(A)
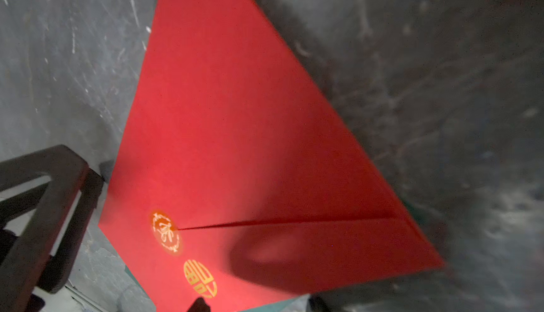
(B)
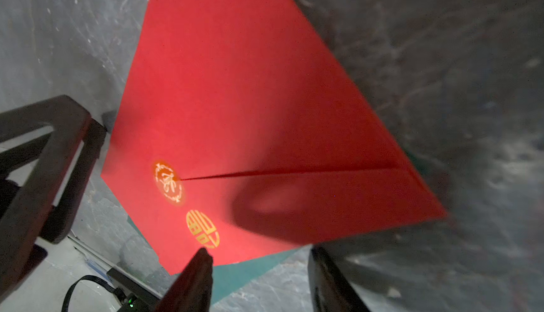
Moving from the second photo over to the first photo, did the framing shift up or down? up
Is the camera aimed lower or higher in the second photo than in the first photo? lower
